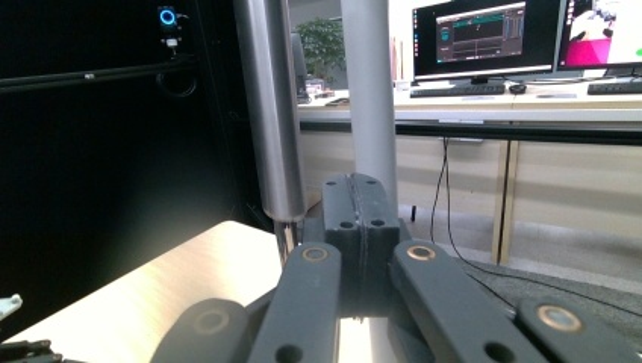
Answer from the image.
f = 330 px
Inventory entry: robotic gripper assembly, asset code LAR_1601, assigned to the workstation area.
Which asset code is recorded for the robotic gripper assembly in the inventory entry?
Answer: The recorded asset code is LAR_1601.
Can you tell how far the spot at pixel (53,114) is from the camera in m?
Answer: Roughly 1.14 m.
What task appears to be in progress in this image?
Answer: No clear task; the gripper appears idle.
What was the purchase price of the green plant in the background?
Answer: The photo cannot show that.
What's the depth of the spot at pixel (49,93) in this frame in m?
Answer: Roughly 1.12 m.
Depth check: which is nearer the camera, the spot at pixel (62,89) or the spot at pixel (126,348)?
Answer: The spot at pixel (126,348).
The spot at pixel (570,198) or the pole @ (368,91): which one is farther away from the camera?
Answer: The spot at pixel (570,198).
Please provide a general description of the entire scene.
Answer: A dark grey gripper with its jaws together extends into the view from the bottom, above a light wooden surface. Behind it stand a metallic cylinder and a pale vertical post, with a black backdrop on the left. In the background, a desk holds monitors and keyboards, and a green plant is visible.
